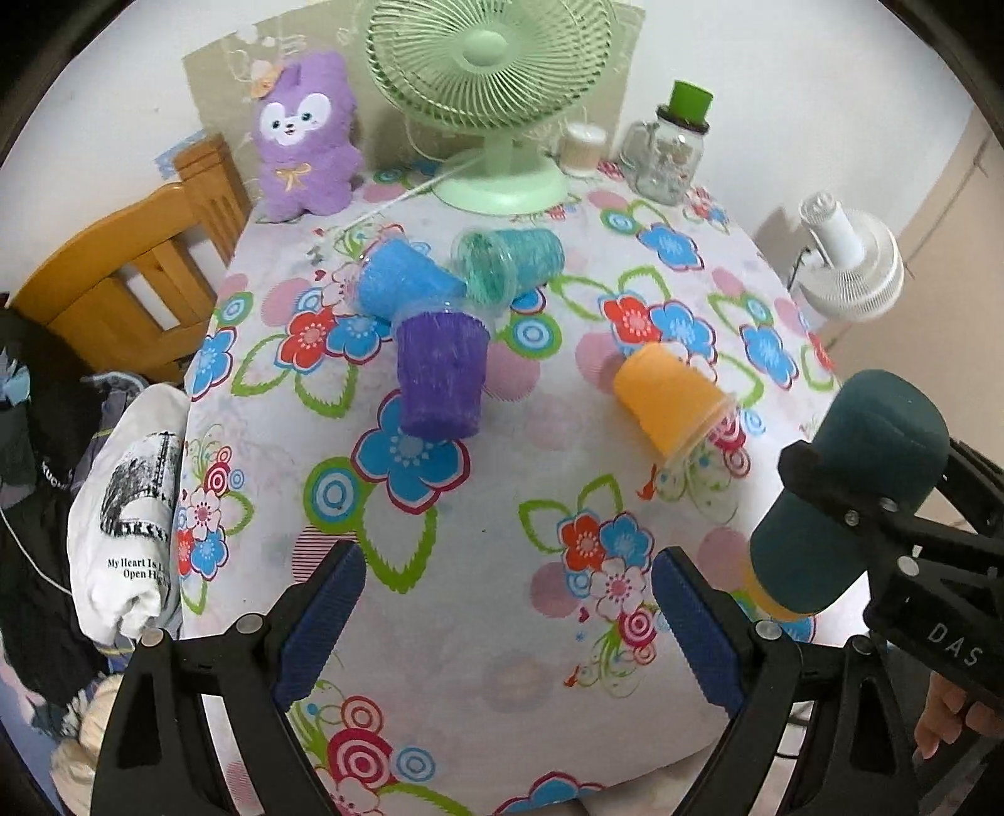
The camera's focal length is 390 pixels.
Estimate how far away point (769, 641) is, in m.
0.062
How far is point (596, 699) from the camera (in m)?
0.212
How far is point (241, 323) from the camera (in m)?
0.314
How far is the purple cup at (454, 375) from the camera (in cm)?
25.9
